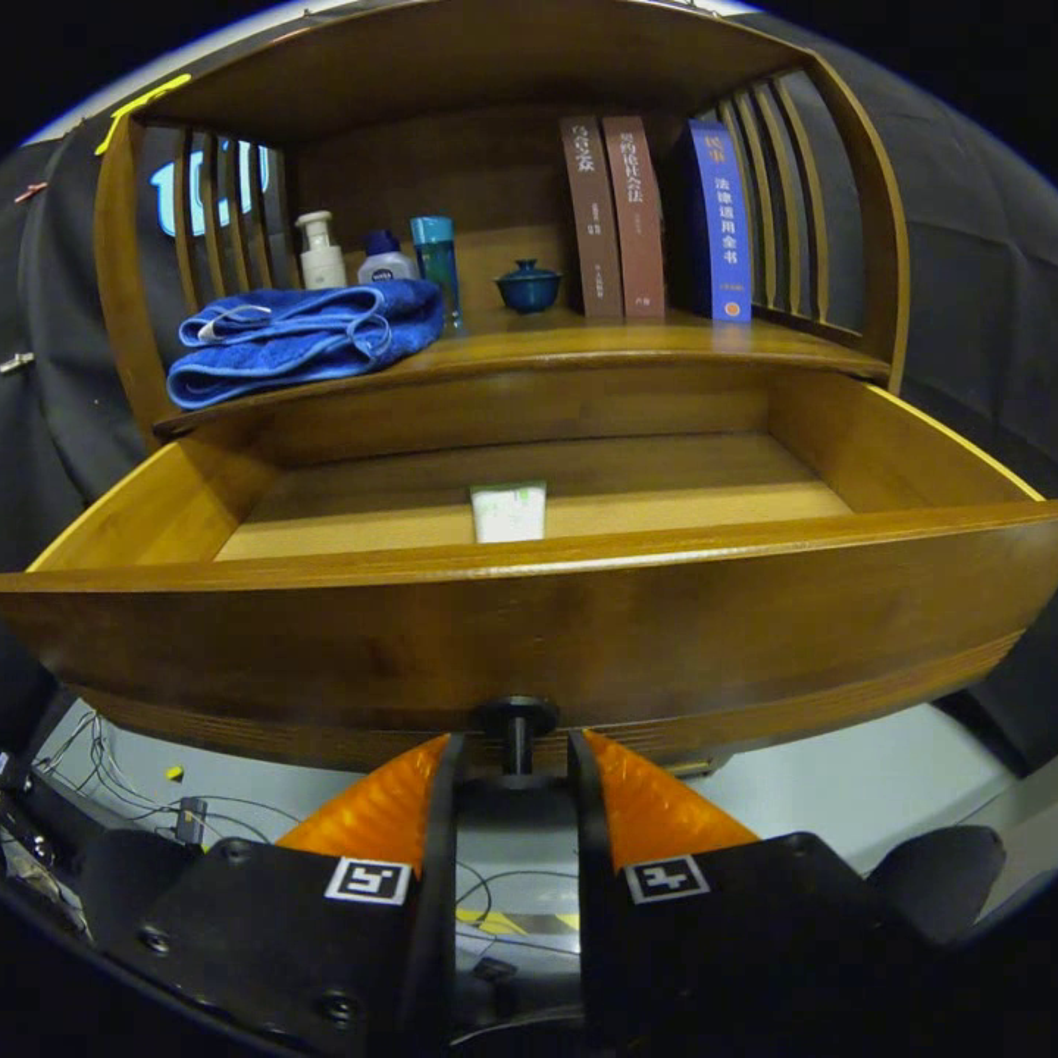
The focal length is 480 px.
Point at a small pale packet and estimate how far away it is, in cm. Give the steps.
Location: (509, 512)
Opposite edges: (471, 516), (545, 510)
Apparent span = √((545 − 471)² + (516 − 510)²) = 74 px
Physical span ≈ 4.7 cm
Depth = focal length × physical span / apparent span = 480 × 4.7 / 74 = 30.5 cm
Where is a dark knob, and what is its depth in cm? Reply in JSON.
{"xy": [517, 723], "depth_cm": 13.3}
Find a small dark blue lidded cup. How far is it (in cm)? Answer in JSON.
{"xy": [526, 285], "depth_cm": 40.9}
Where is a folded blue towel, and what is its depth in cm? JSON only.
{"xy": [304, 340], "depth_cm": 25.2}
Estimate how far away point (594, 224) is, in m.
0.336
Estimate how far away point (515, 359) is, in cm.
25.9
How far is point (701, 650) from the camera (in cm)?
12.5
